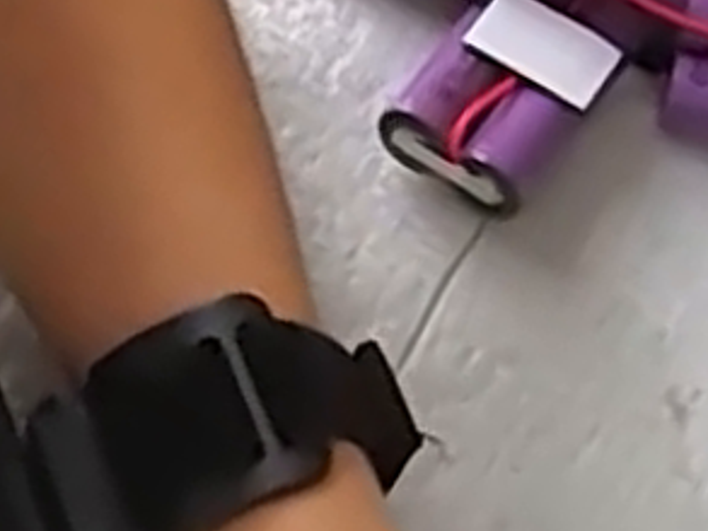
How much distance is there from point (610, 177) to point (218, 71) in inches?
3.99

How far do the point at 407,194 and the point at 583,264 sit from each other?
0.041m

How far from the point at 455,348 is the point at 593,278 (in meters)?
0.035

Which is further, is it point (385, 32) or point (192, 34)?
point (385, 32)

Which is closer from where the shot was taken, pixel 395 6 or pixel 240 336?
pixel 240 336

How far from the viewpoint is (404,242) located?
35.8 cm

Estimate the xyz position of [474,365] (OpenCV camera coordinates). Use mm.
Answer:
(25, 21, 348)

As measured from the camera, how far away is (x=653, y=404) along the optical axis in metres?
0.351

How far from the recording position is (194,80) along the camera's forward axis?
0.313 meters

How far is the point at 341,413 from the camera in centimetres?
27.9

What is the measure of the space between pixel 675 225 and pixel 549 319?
39 millimetres

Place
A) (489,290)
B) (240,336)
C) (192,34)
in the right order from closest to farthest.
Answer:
(240,336), (192,34), (489,290)

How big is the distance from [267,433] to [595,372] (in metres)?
0.105

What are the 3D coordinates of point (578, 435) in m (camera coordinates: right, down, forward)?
(0.046, 0.035, 0.345)

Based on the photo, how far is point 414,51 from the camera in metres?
0.380

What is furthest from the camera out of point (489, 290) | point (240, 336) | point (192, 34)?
point (489, 290)

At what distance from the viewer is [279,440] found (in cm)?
26.8

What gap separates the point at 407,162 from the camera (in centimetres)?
36.1

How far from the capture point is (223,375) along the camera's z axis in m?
0.272

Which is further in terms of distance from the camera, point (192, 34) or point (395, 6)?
point (395, 6)

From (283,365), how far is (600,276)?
10.8 cm

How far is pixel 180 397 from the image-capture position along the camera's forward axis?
0.912 ft

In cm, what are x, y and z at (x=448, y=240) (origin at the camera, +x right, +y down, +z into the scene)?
(2.0, -0.6, 35.9)
